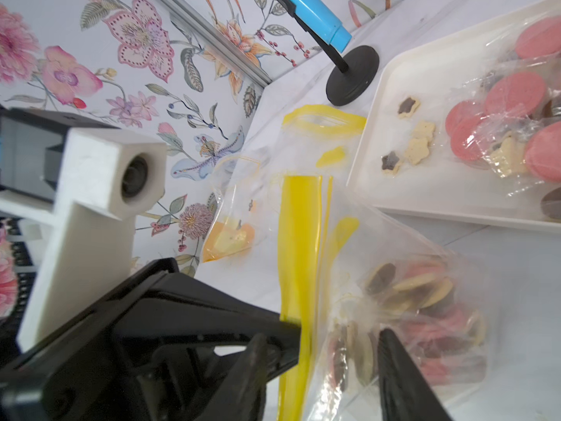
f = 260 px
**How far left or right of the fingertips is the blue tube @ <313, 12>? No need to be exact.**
The left/right displacement of the blue tube @ <313, 12> relative to the tool tip is 1 cm left.

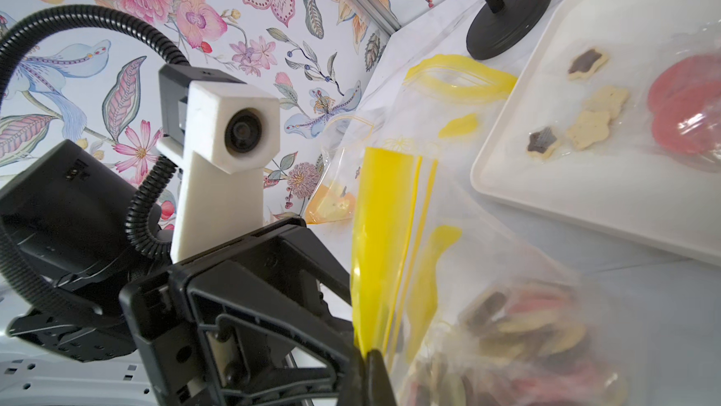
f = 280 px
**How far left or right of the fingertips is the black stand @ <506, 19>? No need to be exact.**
The left/right displacement of the black stand @ <506, 19> relative to the tool tip is 19 cm right.

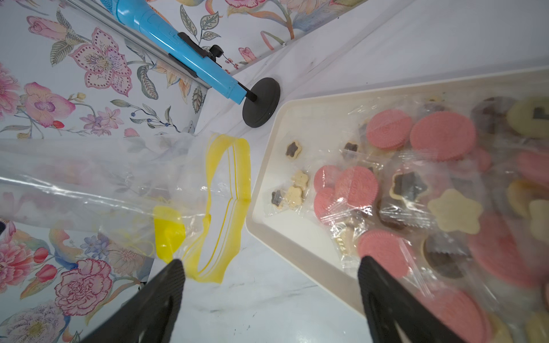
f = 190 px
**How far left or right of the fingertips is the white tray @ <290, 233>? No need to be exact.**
The left/right displacement of the white tray @ <290, 233> relative to the tool tip is 3 cm right.

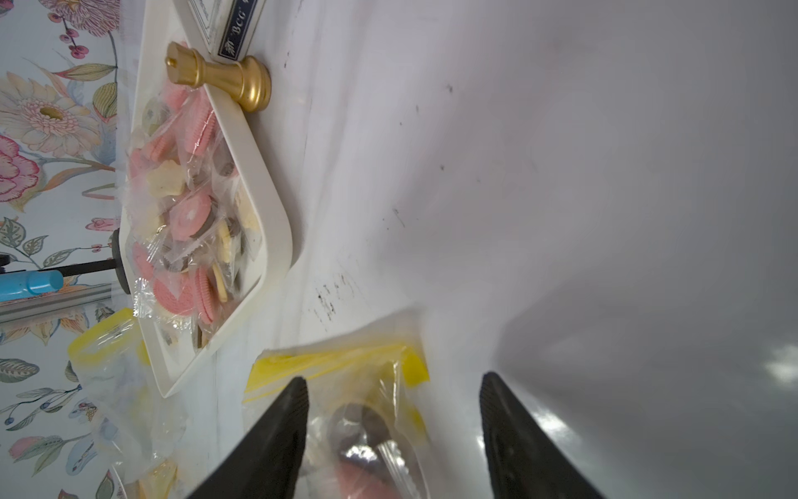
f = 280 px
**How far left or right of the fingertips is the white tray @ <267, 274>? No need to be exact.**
The left/right displacement of the white tray @ <267, 274> relative to the tool tip is 7 cm left.

